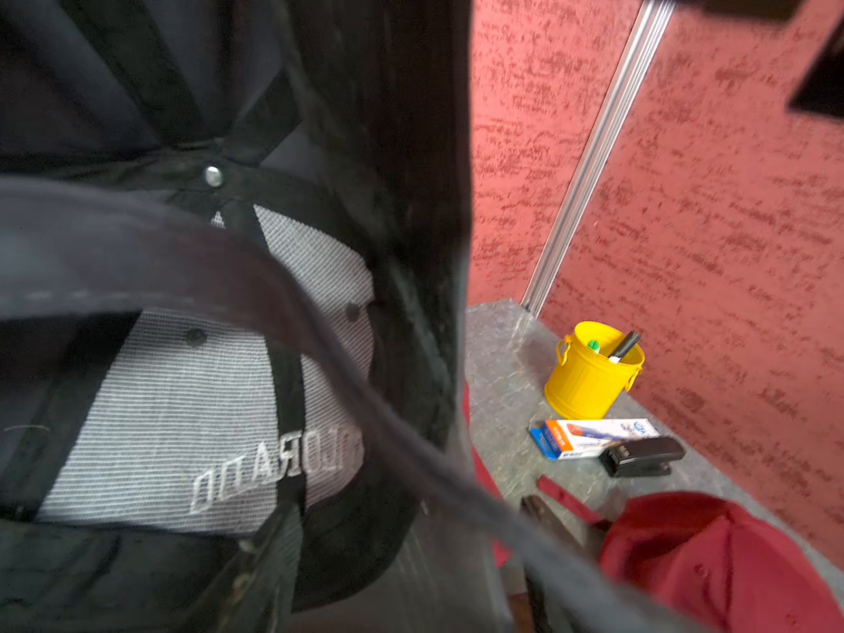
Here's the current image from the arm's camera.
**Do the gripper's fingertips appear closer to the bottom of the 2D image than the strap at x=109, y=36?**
Yes.

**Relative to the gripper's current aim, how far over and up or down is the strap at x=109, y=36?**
Left 0.096 m, up 0.111 m.

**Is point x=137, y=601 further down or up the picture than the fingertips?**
Down.

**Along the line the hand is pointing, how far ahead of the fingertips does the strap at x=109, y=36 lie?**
Approx. 0.076 m.

